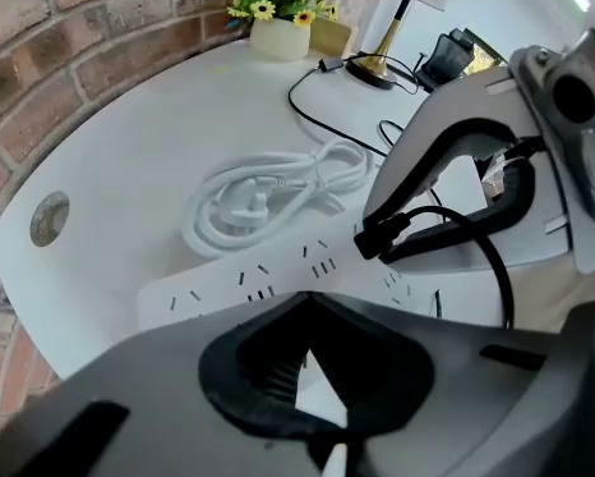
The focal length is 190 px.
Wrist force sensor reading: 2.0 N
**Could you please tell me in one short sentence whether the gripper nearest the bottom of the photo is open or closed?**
The gripper's fingers look closed or nearly closed at the tips.

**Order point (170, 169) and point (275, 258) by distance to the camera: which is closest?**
Point (275, 258).

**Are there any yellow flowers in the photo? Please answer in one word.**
Yes

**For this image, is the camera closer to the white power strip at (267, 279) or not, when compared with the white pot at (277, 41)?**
Yes.

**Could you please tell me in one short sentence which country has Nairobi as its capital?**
Nairobi is the capital of Kenya.

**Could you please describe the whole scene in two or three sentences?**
A white table with a curved edge stands beside a brick wall, holding a white power strip, a coiled white cable and a pot of yellow flowers. Two grey gripper parts with black pads reach in from the bottom and the right, and a black plug on a cord is at the tip of the one on the right. The base of a lamp and other items can be seen towards the back.

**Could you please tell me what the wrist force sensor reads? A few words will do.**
It reads 2.0 N.

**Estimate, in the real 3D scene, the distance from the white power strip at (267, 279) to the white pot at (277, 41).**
412 millimeters.

